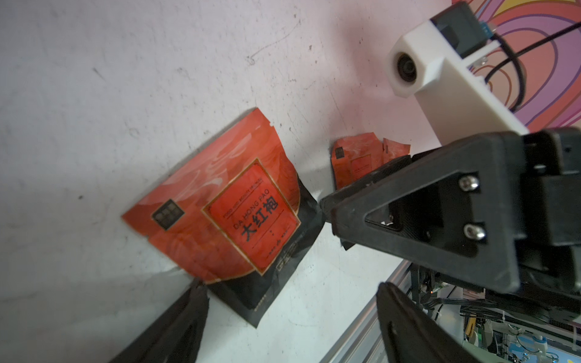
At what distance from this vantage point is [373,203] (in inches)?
4.10

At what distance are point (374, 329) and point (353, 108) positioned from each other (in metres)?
0.216

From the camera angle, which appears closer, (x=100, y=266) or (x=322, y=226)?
(x=100, y=266)

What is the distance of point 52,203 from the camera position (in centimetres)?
6.5

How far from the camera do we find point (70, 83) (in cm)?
6.6

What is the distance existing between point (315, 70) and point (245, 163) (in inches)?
3.48

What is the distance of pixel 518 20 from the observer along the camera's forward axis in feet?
1.420

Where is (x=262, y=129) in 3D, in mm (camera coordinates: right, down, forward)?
(-16, -27, 113)

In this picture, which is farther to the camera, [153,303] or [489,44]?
[489,44]

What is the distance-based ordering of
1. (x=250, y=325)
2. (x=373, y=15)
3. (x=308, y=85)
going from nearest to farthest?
(x=250, y=325)
(x=308, y=85)
(x=373, y=15)

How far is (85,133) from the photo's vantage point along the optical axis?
0.069 metres

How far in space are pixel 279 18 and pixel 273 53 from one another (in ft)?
0.072

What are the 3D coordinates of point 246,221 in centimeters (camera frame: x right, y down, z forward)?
(-2.3, 2.0, 10.8)

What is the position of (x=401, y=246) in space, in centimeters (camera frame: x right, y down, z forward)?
(5.5, 3.0, 10.2)

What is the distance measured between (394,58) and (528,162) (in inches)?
3.63

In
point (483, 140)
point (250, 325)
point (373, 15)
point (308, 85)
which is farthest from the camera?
point (373, 15)

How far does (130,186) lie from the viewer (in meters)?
0.078

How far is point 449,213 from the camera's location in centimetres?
10.6

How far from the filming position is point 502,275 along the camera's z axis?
89 mm

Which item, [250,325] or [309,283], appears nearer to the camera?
[250,325]

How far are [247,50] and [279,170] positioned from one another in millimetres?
63

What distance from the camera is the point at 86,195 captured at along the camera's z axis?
0.230ft

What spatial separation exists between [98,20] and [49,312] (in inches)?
3.58
